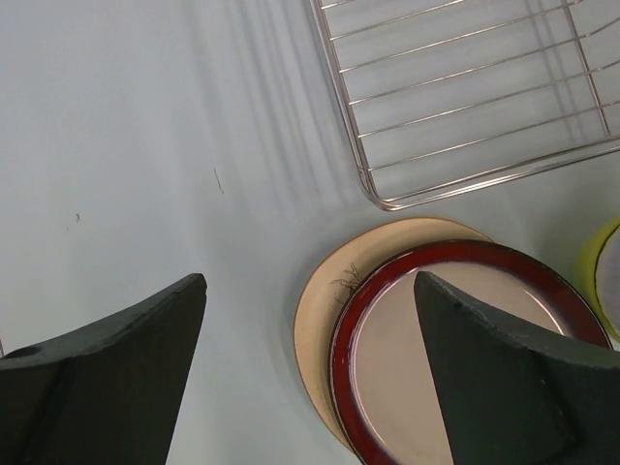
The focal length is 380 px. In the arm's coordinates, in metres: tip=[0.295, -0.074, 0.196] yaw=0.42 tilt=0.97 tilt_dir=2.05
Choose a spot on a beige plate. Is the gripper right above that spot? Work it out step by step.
Beige plate: at (341, 271)
Spot straight below the gripper: (327, 274)
Error right in the picture ≈ 0.011 m
Error up in the picture ≈ 0.002 m
Picture right, in the arm's axes = (cos(yaw), sin(yaw)) = (cos(0.42), sin(0.42)) = (0.913, 0.408)
Picture up, in the arm's axes = (-sin(yaw), cos(yaw)) = (-0.408, 0.913)
Move = error right × picture right + error up × picture up = 0.011 × (0.913, 0.408) + 0.002 × (-0.408, 0.913) = (0.009, 0.006) m
Target = tip + move = (0.295, -0.074) + (0.009, 0.006) = (0.304, -0.068) m
Distance to move = √(0.009² + 0.006²) = 0.011 m
Lined up (within 0.02 m)? 0.011 < 0.02, so yes
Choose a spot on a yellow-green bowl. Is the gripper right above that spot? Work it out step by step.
Yellow-green bowl: at (591, 252)
Spot straight below the gripper: (327, 274)
Error right in the picture ≈ 0.198 m
Error up in the picture ≈ 0.016 m
Picture right, in the arm's axes = (cos(yaw), sin(yaw)) = (cos(0.42), sin(0.42)) = (0.913, 0.408)
Picture up, in the arm's axes = (-sin(yaw), cos(yaw)) = (-0.408, 0.913)
Move = error right × picture right + error up × picture up = 0.198 × (0.913, 0.408) + 0.016 × (-0.408, 0.913) = (0.174, 0.095) m
Target = tip + move = (0.295, -0.074) + (0.174, 0.095) = (0.469, 0.021) m
Distance to move = √(0.174² + 0.095²) = 0.198 m
Lined up (within 0.02 m)? 0.198 ≥ 0.02, so no
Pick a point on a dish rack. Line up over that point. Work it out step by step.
Dish rack: at (466, 96)
Spot straight below the gripper: (327, 274)
Error right in the picture ≈ 0.123 m
Error up in the picture ≈ 0.155 m
Picture right, in the arm's axes = (cos(yaw), sin(yaw)) = (cos(0.42), sin(0.42)) = (0.913, 0.408)
Picture up, in the arm's axes = (-sin(yaw), cos(yaw)) = (-0.408, 0.913)
Move = error right × picture right + error up × picture up = 0.123 × (0.913, 0.408) + 0.155 × (-0.408, 0.913) = (0.049, 0.192) m
Target = tip + move = (0.295, -0.074) + (0.049, 0.192) = (0.344, 0.118) m
Distance to move = √(0.049² + 0.192²) = 0.198 m
Lined up already (within 0.02 m)? 0.198 ≥ 0.02, so no
